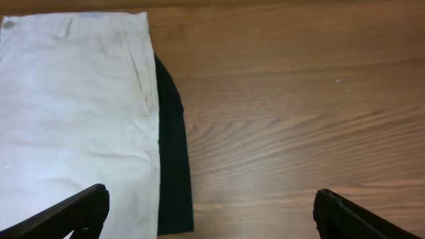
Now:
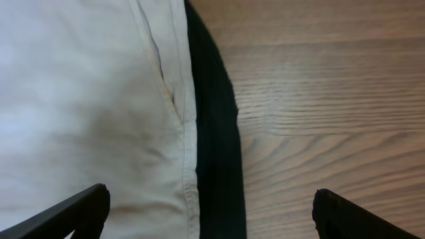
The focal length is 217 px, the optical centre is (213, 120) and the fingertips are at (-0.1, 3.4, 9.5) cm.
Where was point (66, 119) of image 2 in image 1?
[84, 103]
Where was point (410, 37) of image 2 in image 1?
[274, 71]
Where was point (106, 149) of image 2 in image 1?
[107, 120]
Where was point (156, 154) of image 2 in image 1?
[135, 126]
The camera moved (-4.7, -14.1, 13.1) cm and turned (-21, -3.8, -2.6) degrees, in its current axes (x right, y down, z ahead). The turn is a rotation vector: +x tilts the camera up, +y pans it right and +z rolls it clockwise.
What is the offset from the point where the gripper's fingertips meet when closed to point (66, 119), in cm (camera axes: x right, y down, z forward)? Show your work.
Same point in image 1: (84, 103)
Lens distortion: small
Corrected for the turn = (84, 103) rotated by (21, 3.8, 2.6) degrees = (93, 13)
Disparity in y = 13 - 119 = -106 px
Pixels from centre = 13 - 120 = -107 px
Depth = (focal length · move down - pixels from centre · move ahead) / disparity = (217 · (-14.1) - (-107) · 13.1) / (-106) = (-3059.7 - (-1401.7)) / (-106) = -1658 / (-106) = 15.6 cm
Right of the camera ≈ -10.7 cm
Down from the camera ≈ 0.0 cm
Offset = (right, down, depth) - fingertips = (-10.7, 0.0, 15.6) - (-0.1, 3.4, 9.5) = (-10.6, -3.4, 6.1) cm
Between the fingers? no
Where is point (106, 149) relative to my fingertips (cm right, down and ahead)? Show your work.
Same point in image 1: (107, 120)
Lens distortion: small
Corrected for the turn = (107, 120) rotated by (21, 3.8, 2.6) degrees = (119, 33)
Disparity in y = 33 - 149 = -116 px
Pixels from centre = 33 - 120 = -87 px
Depth = (focal length · move down - pixels from centre · move ahead) / disparity = (217 · (-14.1) - (-87) · 13.1) / (-116) = (-3059.7 - (-1139.7)) / (-116) = -1920 / (-116) = 16.6 cm
Right of the camera = (x - centre x) · depth / focal length = (106 - 213) · 16.6 / 217 = -8.2 cm
Down from the camera = (y - centre y) · depth / focal length = (149 - 120) · 16.6 / 217 = 2.2 cm
Offset = (right, down, depth) - fingertips = (-8.2, 2.2, 16.6) - (-0.1, 3.4, 9.5) = (-8.1, -1.2, 7.1) cm
Between the fingers? no
